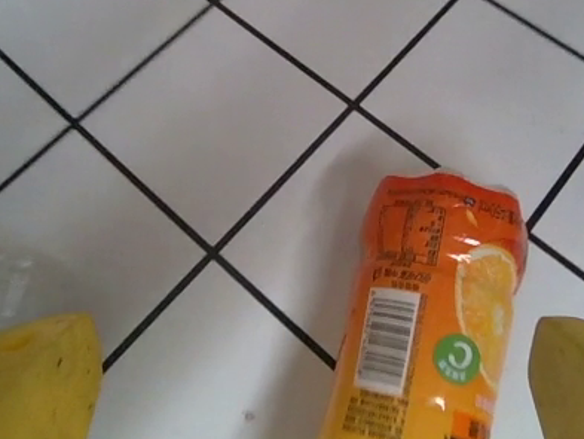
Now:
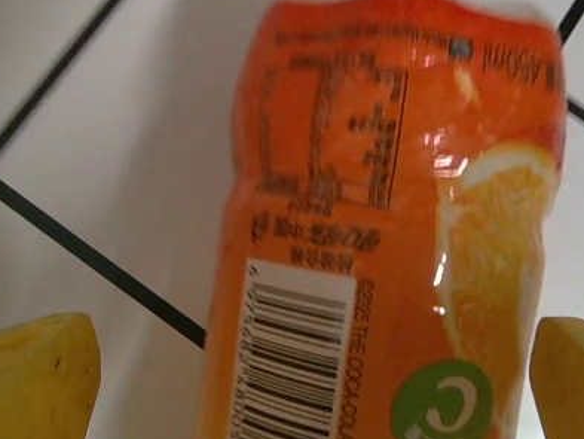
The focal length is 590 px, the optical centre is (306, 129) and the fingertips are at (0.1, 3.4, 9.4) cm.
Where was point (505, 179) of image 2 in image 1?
[488, 260]
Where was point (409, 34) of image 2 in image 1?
[448, 194]
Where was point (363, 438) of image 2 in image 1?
[420, 363]
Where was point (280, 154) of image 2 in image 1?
[388, 241]
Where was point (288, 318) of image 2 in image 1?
[388, 311]
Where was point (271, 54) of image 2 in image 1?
[385, 198]
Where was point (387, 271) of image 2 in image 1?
[433, 292]
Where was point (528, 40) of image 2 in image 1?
[501, 201]
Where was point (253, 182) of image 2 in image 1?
[374, 254]
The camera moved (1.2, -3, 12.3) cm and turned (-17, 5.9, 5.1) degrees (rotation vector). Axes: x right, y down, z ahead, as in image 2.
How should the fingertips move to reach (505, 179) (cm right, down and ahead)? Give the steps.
Same point in image 1: (488, 260)
Lens distortion: small
With the camera's turn undone = (488, 260) rotated by (17, -5.9, -5.1) degrees = (423, 68)
Disparity in y = 68 - 179 = -111 px
Pixels from centre = 68 - 129 = -61 px
Depth = (focal length × move down - pixels from centre × move ahead) / disparity = (590 × (-3) - (-61) × 12.3) / (-111) = (-1770 - (-750.3)) / (-111) = -1019.7 / (-111) = 9.2 cm
Right of the camera = (x - centre x) × depth / focal length = (505 - 306) × 9.2 / 590 = 3.1 cm
Down from the camera = (y - centre y) × depth / focal length = (179 - 129) × 9.2 / 590 = 0.8 cm
Offset = (right, down, depth) - fingertips = (3.1, 0.8, 9.2) - (0.1, 3.4, 9.4) = (3.0, -2.6, -0.2) cm
Is that point where the fingertips would close? no
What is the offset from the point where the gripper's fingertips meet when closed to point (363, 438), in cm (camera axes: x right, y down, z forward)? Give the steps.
Same point in image 1: (420, 363)
Lens distortion: small
With the camera's turn undone = (420, 363) rotated by (17, -5.9, -5.1) degrees = (364, 168)
Disparity in y = 168 - 438 = -270 px
Pixels from centre = 168 - 129 = 39 px
Depth = (focal length × move down - pixels from centre × move ahead) / disparity = (590 × (-3) - 39 × 12.3) / (-270) = (-1770 - 479.7) / (-270) = -2249.7 / (-270) = 8.3 cm
Right of the camera = (x - centre x) × depth / focal length = (363 - 306) × 8.3 / 590 = 0.8 cm
Down from the camera = (y - centre y) × depth / focal length = (438 - 129) × 8.3 / 590 = 4.3 cm
Offset = (right, down, depth) - fingertips = (0.8, 4.3, 8.3) - (0.1, 3.4, 9.4) = (0.7, 0.9, -1.1) cm
Is that point where the fingertips would close? yes
